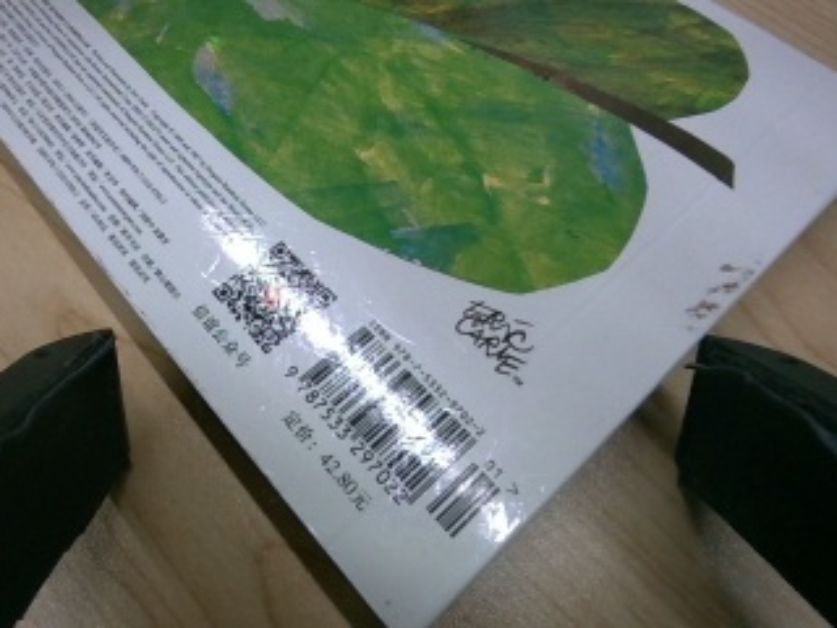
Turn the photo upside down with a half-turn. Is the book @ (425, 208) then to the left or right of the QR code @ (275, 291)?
Left
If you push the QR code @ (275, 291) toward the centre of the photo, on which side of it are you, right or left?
Left
